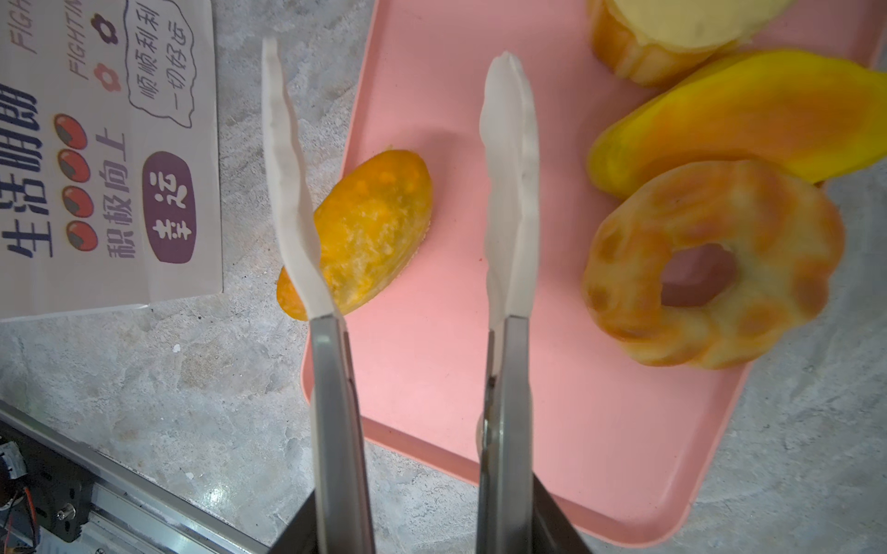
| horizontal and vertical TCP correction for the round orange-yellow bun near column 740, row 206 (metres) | right by 0.140, up by 0.060 |
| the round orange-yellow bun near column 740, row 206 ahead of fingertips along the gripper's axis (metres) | 0.077 |
